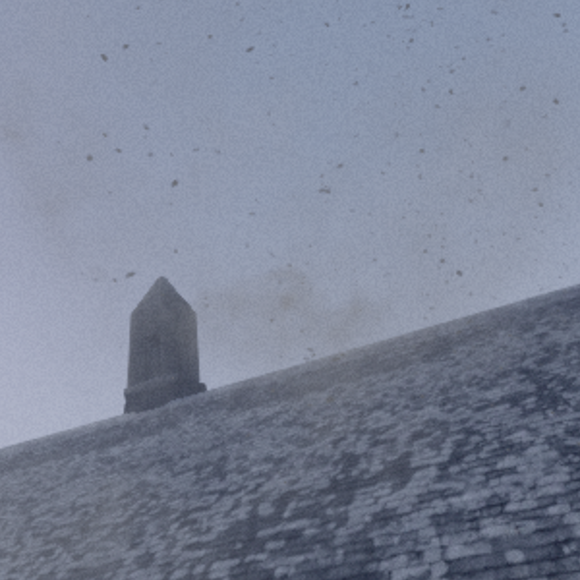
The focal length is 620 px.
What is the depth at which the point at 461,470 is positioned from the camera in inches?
378

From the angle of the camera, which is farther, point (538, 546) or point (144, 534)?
point (144, 534)

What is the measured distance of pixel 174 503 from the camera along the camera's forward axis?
40.5 feet

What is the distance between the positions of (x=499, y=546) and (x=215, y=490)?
579 cm

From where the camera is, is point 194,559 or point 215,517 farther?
point 215,517

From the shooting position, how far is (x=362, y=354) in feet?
49.5

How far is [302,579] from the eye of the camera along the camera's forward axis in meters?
8.87

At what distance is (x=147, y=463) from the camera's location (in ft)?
48.2

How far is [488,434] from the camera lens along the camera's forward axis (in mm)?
10200

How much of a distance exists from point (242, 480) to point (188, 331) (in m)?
7.23

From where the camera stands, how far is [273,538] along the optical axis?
9.98m

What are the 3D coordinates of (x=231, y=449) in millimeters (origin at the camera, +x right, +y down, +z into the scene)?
(-1268, 3284, 13598)

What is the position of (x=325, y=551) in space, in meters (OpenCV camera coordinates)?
(0.48, 3.57, 9.17)

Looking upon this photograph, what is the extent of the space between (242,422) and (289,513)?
4436 mm

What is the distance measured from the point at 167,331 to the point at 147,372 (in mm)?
1266

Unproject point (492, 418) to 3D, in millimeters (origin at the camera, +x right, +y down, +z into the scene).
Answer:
(3293, 2043, 10568)

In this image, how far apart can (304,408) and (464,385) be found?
145 inches

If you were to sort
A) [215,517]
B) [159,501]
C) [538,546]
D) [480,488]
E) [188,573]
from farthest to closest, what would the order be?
[159,501] → [215,517] → [188,573] → [480,488] → [538,546]

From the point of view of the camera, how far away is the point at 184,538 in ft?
36.2

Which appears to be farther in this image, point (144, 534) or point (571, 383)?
point (144, 534)

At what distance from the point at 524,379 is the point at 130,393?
10862 mm

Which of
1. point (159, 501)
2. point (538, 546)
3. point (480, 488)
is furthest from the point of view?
point (159, 501)

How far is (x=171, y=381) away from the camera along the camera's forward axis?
682 inches
